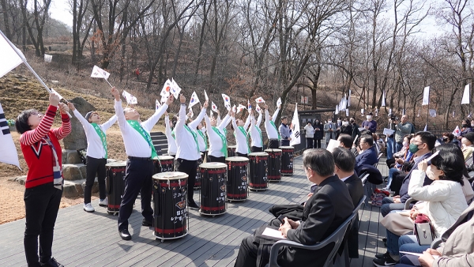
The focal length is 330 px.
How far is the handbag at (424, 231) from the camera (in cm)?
322.5
